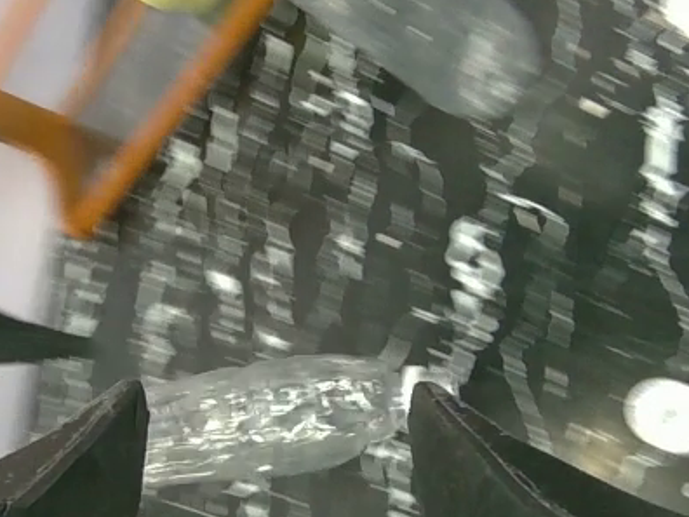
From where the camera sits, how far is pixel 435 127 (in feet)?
1.420

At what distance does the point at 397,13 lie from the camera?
319 millimetres

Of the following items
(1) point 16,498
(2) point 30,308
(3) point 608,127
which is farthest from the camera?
(2) point 30,308

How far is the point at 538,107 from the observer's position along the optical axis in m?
0.390

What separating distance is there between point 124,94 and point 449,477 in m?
0.677

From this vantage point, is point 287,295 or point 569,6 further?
point 287,295

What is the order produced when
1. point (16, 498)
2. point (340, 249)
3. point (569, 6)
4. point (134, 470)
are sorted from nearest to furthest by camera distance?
point (16, 498), point (134, 470), point (569, 6), point (340, 249)

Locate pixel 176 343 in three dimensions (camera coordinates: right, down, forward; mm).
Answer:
(-140, 71, 552)

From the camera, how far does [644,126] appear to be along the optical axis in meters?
0.350

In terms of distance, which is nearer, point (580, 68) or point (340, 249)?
point (580, 68)

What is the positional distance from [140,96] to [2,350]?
16.09 inches

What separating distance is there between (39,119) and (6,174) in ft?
0.299

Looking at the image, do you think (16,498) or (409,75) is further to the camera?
(409,75)

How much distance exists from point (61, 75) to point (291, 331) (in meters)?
0.507

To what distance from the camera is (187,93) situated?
590 mm

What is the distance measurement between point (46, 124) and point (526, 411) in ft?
2.003

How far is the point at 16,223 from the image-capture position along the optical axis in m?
0.778

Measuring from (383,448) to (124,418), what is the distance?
11.60 inches

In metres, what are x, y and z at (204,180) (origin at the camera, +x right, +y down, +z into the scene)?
(-0.120, -0.066, 0.581)

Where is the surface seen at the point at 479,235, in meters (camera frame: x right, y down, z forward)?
(0.075, -0.012, 0.394)

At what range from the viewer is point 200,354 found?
0.529 m

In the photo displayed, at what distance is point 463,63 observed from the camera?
0.358 m

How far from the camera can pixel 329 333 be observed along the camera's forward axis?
0.447 metres
